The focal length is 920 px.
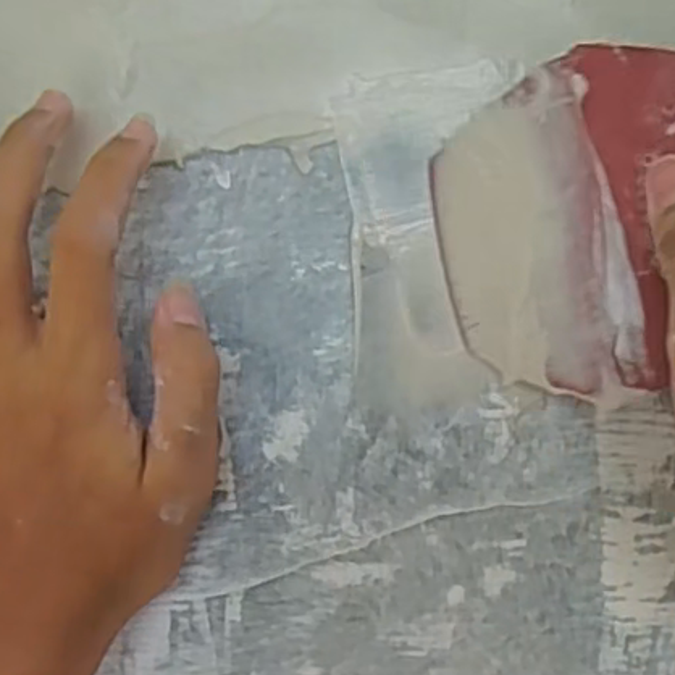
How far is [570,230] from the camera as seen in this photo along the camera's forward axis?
0.269m

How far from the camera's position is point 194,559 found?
0.988ft

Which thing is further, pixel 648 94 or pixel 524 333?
pixel 524 333

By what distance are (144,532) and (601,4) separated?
21.4 cm

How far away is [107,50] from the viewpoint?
29.6 cm

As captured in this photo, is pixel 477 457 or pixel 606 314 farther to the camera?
pixel 477 457

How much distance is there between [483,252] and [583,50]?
6.5 centimetres

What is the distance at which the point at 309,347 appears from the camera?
0.973 feet

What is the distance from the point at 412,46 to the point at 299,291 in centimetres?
8.5

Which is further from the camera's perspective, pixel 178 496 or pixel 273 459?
pixel 273 459

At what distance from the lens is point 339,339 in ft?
0.971

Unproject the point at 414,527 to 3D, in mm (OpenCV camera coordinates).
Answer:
(25, 62, 298)

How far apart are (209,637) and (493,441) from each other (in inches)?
4.46

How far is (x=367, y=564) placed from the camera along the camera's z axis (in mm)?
299

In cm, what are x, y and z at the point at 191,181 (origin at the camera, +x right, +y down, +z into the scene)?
(-4.6, -4.9, 29.6)

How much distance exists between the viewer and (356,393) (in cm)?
29.7

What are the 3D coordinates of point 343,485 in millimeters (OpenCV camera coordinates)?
(2, 48, 299)

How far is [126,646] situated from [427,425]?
0.402ft

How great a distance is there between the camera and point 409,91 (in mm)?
289

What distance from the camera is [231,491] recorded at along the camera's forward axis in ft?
0.983

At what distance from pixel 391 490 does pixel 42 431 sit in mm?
109
